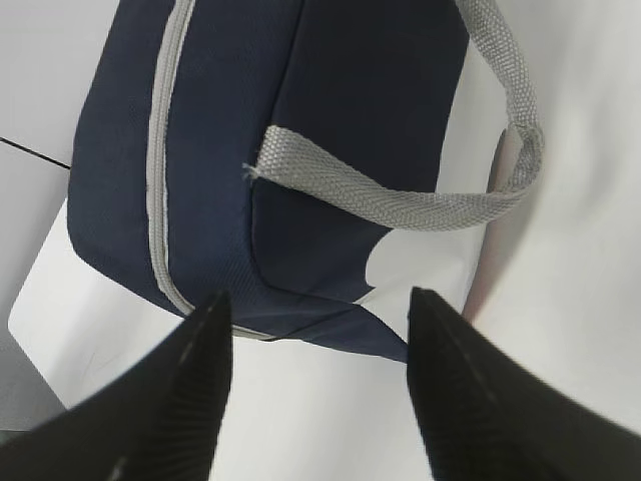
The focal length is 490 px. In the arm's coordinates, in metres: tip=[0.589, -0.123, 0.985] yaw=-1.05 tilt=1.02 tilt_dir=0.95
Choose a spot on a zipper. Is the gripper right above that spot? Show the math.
Zipper: at (178, 20)
Where the gripper would land: (525, 404)
Error right in the picture ≈ -0.055 m
Error up in the picture ≈ 0.129 m
Picture right, in the arm's axes = (cos(yaw), sin(yaw)) = (cos(-1.05), sin(-1.05)) = (0.498, -0.867)
Picture up, in the arm's axes = (-sin(yaw), cos(yaw)) = (0.867, 0.498)
Move = error right * picture right + error up * picture up = -0.055 * (0.498, -0.867) + 0.129 * (0.867, 0.498) = (0.084, 0.112) m
Target = tip + move = (0.589, -0.123) + (0.084, 0.112) = (0.673, -0.011) m
Distance to move = sqrt(0.084^2 + 0.112^2) = 0.140 m
Lined up (within 0.02 m)? 0.140 >= 0.02, so no
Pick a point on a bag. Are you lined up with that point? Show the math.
Bag: at (258, 137)
Where the gripper would land: (525, 404)
Error right in the picture ≈ -0.019 m
Error up in the picture ≈ 0.063 m
Picture right, in the arm's axes = (cos(yaw), sin(yaw)) = (cos(-1.05), sin(-1.05)) = (0.498, -0.867)
Picture up, in the arm's axes = (-sin(yaw), cos(yaw)) = (0.867, 0.498)
Move = error right * picture right + error up * picture up = -0.019 * (0.498, -0.867) + 0.063 * (0.867, 0.498) = (0.045, 0.048) m
Target = tip + move = (0.589, -0.123) + (0.045, 0.048) = (0.634, -0.075) m
Distance to move = sqrt(0.045^2 + 0.048^2) = 0.066 m
Lined up (within 0.02 m)? 0.066 >= 0.02, so no
